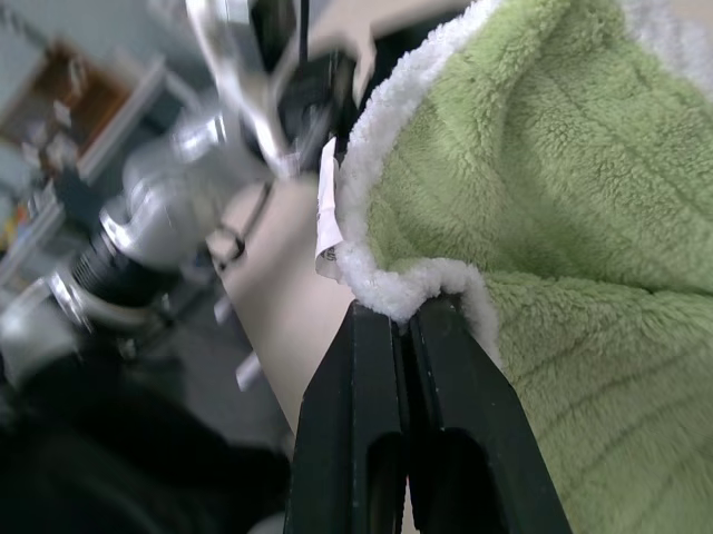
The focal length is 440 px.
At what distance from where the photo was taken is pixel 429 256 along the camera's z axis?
0.100 meters

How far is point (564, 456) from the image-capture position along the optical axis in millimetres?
91

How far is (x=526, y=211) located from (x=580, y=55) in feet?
0.121

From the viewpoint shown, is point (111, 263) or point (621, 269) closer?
point (621, 269)

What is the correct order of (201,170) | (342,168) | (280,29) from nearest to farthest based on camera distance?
1. (342,168)
2. (280,29)
3. (201,170)

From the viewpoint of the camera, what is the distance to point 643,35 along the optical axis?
0.327 feet

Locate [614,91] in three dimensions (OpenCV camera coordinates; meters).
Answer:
(0.060, -0.040, 0.100)

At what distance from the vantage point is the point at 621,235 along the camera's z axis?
0.100m

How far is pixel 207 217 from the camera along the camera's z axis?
28.3cm

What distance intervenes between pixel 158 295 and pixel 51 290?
0.067 meters

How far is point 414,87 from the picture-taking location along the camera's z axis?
9.3 centimetres

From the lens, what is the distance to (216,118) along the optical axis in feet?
0.820

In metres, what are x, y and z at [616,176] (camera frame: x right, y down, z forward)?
(0.060, -0.021, 0.099)

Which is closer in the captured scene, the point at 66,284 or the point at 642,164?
the point at 642,164

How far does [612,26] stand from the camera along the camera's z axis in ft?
0.320

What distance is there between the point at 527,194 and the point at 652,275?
0.034 metres

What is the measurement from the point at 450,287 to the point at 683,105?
71mm

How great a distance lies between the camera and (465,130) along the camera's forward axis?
0.314ft

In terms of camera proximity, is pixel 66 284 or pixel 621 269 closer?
pixel 621 269

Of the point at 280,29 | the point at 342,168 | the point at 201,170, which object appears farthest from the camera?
the point at 201,170

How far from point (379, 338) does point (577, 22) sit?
3.27 inches

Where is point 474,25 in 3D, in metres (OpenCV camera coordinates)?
(0.026, -0.052, 0.094)

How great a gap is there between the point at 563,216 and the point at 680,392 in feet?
0.151
